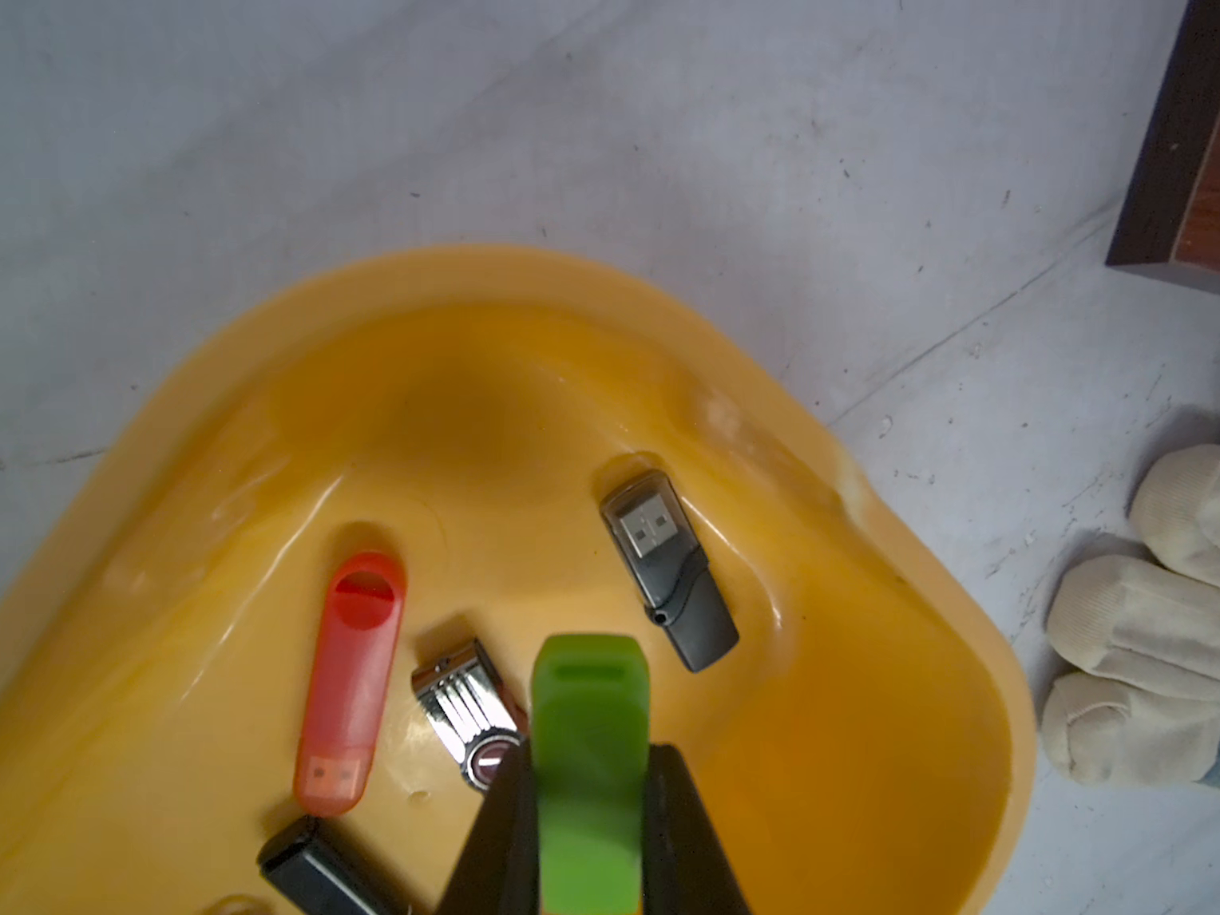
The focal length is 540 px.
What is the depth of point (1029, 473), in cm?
16.9
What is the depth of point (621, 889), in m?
0.087
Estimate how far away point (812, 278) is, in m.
0.137
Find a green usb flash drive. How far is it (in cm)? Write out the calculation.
Position in the image: (589, 705)
Opposite edges: (535, 775), (645, 775)
Size in pixels = 645 - 535 = 110 px
True size ~ 1.7 cm
Depth = focal length * true size / size in pixels = 540 * 1.7 / 110 = 8.3 cm
